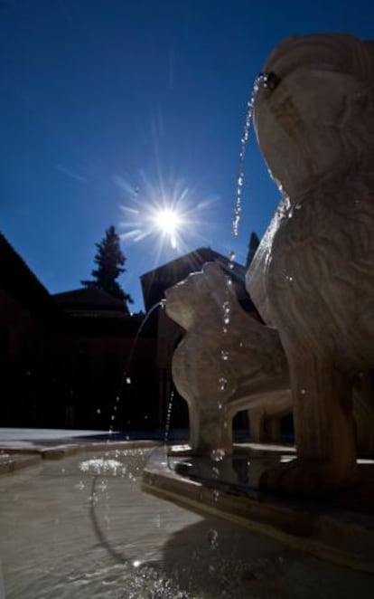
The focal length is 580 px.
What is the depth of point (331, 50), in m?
1.694
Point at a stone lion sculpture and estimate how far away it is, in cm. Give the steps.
Pixel: (223, 358)
Opposite edges: (203, 266), (230, 449)
Span in the image = √((230 - 203)² + (449 - 266)²) = 185 px
True span ≈ 80.0 cm
Depth = focal length × true span / span in the image = 580 × 80.0 / 185 = 250.8 cm
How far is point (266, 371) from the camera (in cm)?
244.7
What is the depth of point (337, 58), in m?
1.685
